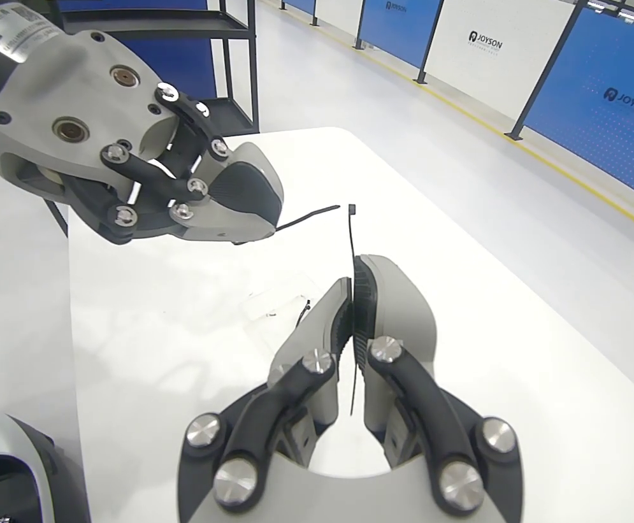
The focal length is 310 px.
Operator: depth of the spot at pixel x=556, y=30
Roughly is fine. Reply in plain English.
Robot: The distance between the lens and the spot at pixel x=556, y=30 is 2.3 m.
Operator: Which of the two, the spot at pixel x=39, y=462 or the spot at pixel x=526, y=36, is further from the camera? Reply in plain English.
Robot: Between the spot at pixel x=39, y=462 and the spot at pixel x=526, y=36, the object deeper in the scene is the spot at pixel x=526, y=36.
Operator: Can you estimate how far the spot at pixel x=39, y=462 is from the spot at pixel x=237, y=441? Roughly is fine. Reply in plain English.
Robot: Between the spot at pixel x=237, y=441 and the spot at pixel x=39, y=462, the distance is 0.8 m.
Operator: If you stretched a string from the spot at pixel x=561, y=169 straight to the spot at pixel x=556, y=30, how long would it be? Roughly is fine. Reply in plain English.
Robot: Going straight from the spot at pixel x=561, y=169 to the spot at pixel x=556, y=30 covers 1.1 m.
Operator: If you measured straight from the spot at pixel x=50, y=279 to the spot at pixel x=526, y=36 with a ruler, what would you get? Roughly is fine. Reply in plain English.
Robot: The segment joining the spot at pixel x=50, y=279 and the spot at pixel x=526, y=36 has a length of 3.7 m.
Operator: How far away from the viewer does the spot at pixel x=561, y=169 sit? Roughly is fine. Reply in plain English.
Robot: The distance between the camera and the spot at pixel x=561, y=169 comes out to 2.4 m.
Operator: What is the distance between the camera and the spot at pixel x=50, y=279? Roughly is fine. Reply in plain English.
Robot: The spot at pixel x=50, y=279 has a depth from the camera of 1.2 m.
